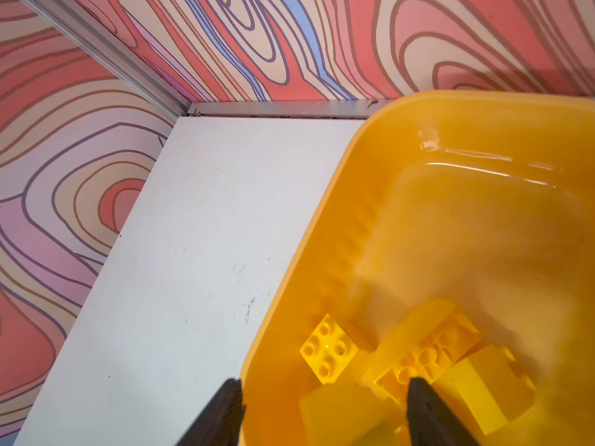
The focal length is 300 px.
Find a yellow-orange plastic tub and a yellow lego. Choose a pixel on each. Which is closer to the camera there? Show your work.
Yellow-orange plastic tub: at (503, 202), depth ≈ 20.8 cm
Yellow lego: at (498, 394), depth ≈ 15.1 cm
Compare the depths: 15.1 < 20.8
Closer to the camera: yellow lego
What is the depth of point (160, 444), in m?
0.286
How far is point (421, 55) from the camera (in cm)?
26.0
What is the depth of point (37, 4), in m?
0.382
